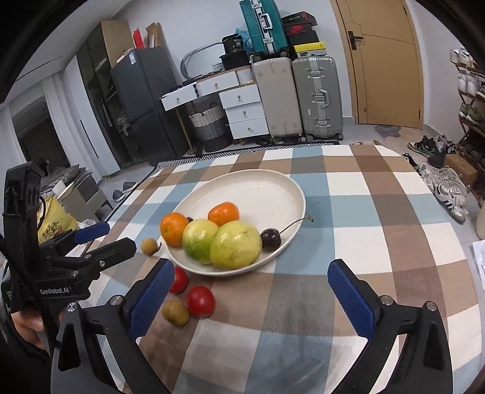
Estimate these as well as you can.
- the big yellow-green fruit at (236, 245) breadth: 53 millimeters.
